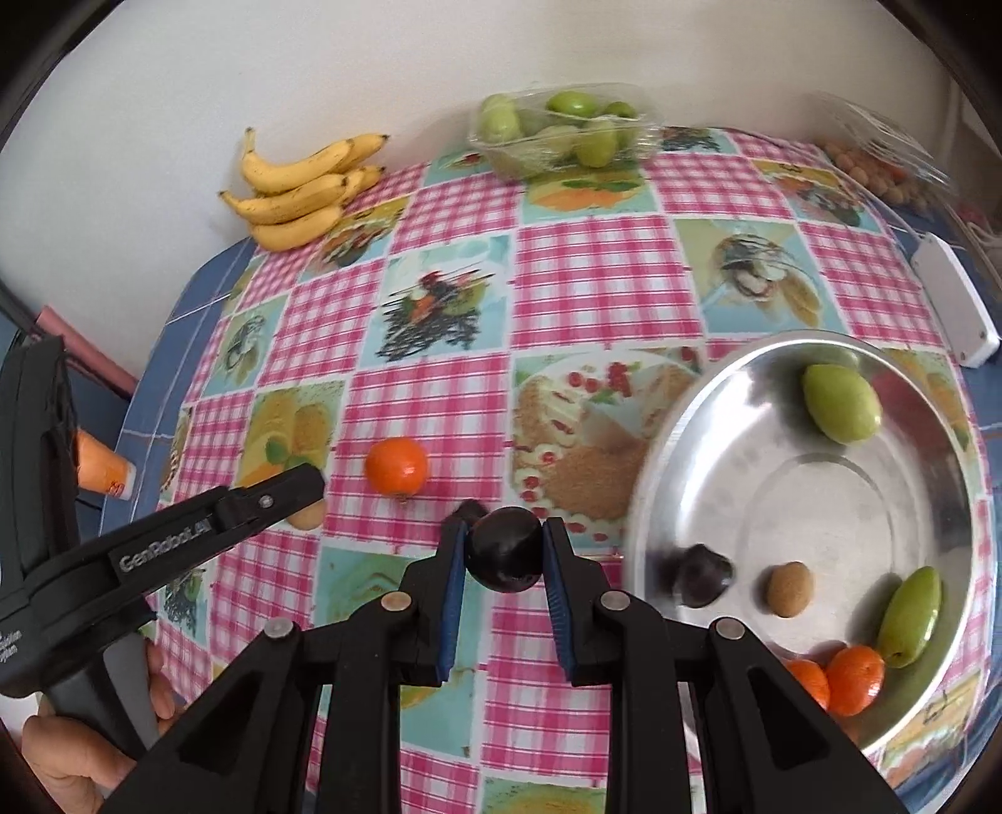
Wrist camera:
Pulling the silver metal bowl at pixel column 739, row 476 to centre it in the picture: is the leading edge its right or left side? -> Left.
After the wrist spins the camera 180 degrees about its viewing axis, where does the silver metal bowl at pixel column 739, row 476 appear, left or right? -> Left.
